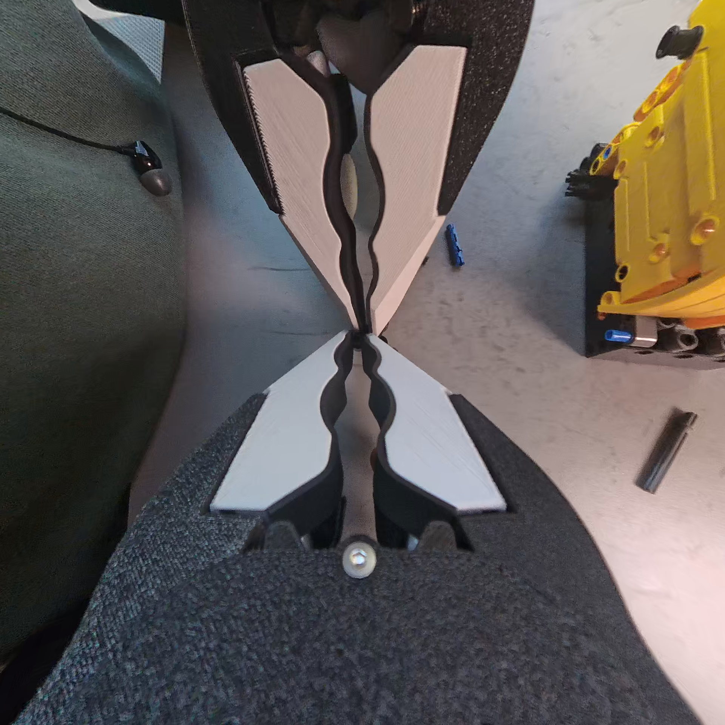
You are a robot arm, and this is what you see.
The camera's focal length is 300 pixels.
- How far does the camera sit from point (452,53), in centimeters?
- 7.8 centimeters
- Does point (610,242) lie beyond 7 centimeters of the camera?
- Yes
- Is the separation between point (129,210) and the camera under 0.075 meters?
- No
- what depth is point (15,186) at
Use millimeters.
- 103 millimeters
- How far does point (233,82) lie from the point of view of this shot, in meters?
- 0.091 meters
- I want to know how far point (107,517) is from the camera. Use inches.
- 5.9 inches
